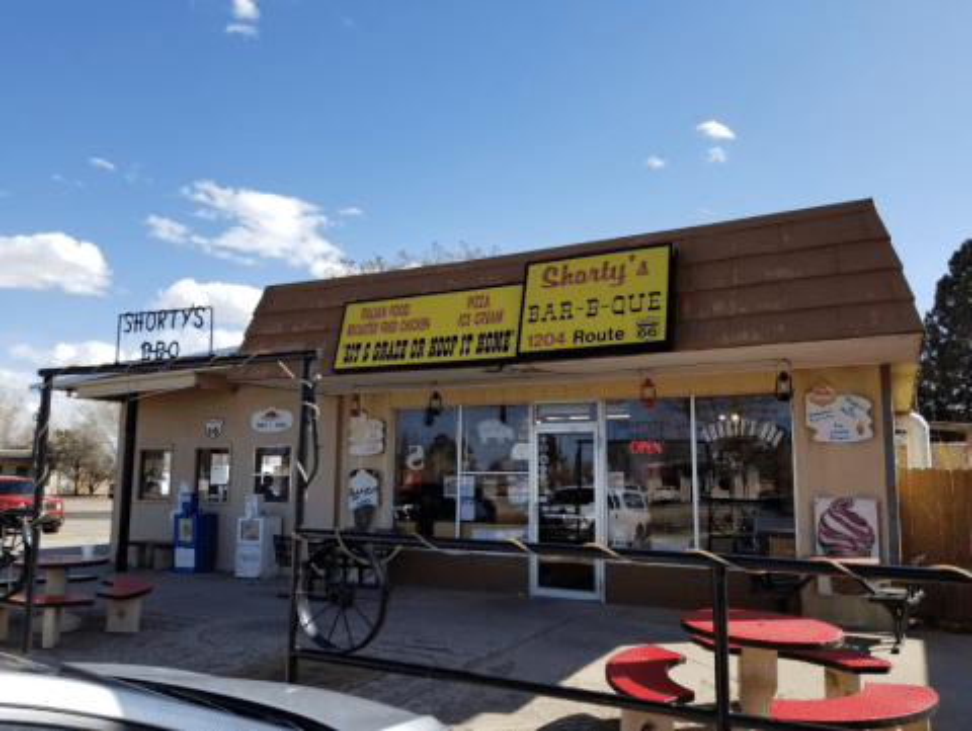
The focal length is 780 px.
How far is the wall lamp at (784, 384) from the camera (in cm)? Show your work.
Edge pixels: (783, 370), (783, 401)
Physical size ≈ 37.6 cm
Apparent size = 401 - 370 = 31 px
Distance = focal length · physical size / apparent size = 780 · 37.6 / 31 = 946.1 cm
